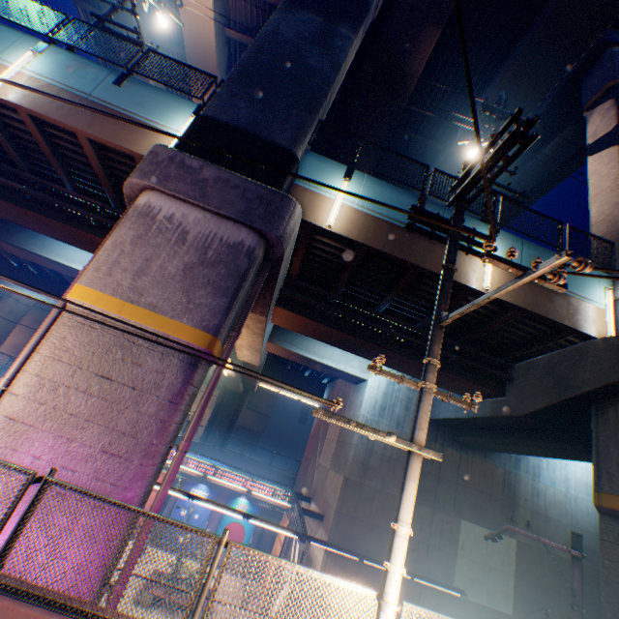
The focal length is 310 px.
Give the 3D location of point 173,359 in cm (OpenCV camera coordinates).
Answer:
(-280, 103, 638)

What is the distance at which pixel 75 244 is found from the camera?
1277cm

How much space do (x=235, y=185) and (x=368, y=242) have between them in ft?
13.1

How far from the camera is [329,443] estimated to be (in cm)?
1959

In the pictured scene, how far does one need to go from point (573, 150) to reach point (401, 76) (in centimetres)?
1069

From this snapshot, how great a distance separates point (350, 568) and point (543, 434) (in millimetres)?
9912

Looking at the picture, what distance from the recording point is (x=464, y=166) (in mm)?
6512

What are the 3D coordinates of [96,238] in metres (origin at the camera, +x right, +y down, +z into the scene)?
(-7.90, -2.63, 11.46)

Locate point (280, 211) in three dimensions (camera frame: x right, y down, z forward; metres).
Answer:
(-0.73, -2.52, 7.95)

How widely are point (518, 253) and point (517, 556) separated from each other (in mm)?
15148

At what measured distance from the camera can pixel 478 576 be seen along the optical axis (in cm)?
1448

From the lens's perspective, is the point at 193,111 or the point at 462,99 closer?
the point at 193,111

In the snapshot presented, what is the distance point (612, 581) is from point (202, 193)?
1363cm

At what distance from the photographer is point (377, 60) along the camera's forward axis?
58.6 ft

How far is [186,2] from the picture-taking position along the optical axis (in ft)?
57.0

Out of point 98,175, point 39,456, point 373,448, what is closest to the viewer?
point 39,456

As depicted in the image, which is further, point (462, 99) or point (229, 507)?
point (462, 99)

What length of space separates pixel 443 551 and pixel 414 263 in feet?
46.8

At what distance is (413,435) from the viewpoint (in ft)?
14.5

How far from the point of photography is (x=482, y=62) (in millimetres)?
17688

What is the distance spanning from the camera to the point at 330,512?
48.7ft

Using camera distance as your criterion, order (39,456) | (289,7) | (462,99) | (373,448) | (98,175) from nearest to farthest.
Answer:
(39,456) < (98,175) < (289,7) < (373,448) < (462,99)

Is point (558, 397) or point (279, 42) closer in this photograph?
point (558, 397)
